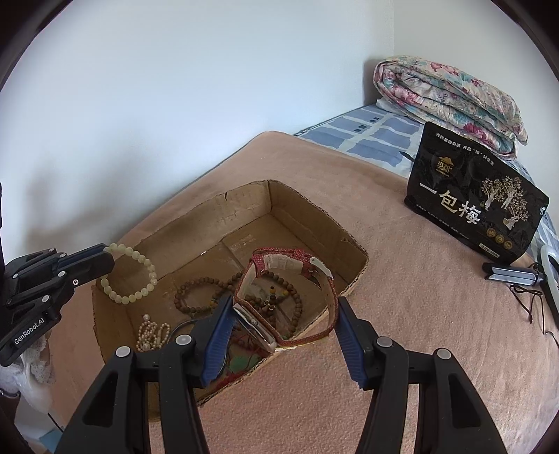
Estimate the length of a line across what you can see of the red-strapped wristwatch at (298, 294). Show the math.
Real span ≈ 5.5 cm
Edges: (233, 307), (334, 287)
Span in pixels = √((334 − 233)² + (307 − 287)²) = 103 px
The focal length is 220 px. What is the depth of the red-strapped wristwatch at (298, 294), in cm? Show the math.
Depth = focal length × real span / span in pixels = 220 × 5.5 / 103 = 11.7 cm
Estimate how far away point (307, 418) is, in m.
0.146
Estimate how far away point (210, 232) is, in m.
0.261
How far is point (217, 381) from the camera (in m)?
0.166
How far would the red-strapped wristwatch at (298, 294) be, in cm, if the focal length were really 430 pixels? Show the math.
Depth = focal length × real span / span in pixels = 430 × 5.5 / 103 = 23.0 cm
